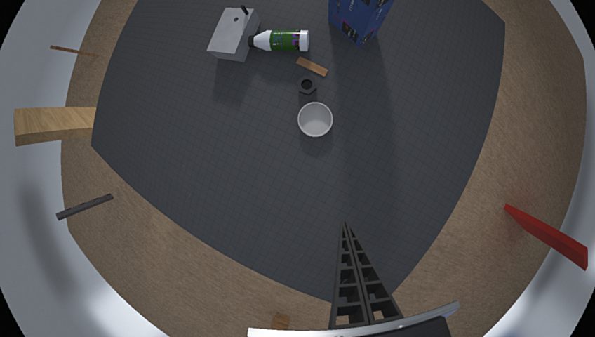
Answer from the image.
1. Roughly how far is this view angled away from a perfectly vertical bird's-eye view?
~12°.
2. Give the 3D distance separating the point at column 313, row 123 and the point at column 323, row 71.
~0.121 metres.
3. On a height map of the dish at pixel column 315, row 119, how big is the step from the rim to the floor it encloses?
~0.017 metres.
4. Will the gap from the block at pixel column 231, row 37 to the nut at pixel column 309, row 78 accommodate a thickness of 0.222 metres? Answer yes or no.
No.
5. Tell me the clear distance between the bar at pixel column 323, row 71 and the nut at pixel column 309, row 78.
~0.017 metres.
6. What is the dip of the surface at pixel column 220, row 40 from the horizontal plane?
~0°.
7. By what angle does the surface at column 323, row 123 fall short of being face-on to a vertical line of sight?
~0°.
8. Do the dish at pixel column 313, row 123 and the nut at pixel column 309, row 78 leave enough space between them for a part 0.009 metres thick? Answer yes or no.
Yes.
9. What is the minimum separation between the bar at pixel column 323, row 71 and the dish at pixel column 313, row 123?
~0.065 metres.
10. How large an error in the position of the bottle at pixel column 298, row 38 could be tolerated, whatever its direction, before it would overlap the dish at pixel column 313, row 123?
~0.119 metres.
